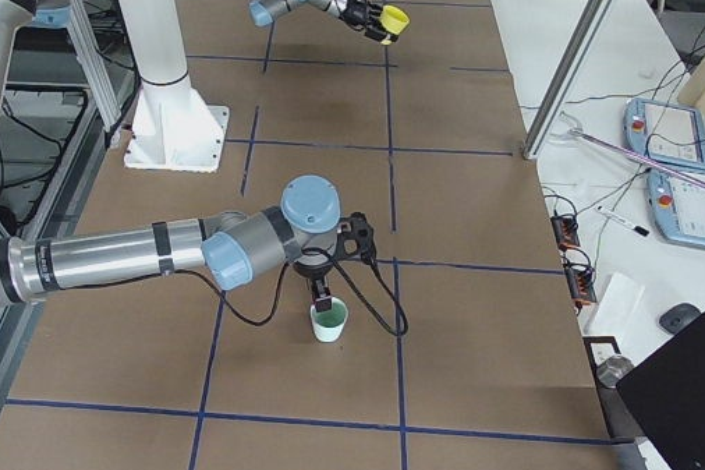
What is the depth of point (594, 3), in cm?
108.5
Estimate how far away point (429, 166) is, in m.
1.433
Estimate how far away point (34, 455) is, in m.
0.978
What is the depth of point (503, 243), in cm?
127.3
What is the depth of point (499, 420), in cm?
102.0
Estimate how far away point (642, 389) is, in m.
0.939
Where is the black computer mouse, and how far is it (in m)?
(679, 315), 1.242 m
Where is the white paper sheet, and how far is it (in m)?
(616, 313), 1.262 m
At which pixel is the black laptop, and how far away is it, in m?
(688, 396), 0.826 m
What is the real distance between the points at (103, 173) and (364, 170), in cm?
71.1
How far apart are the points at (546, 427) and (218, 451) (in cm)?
64.2
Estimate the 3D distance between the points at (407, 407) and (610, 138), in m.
1.214
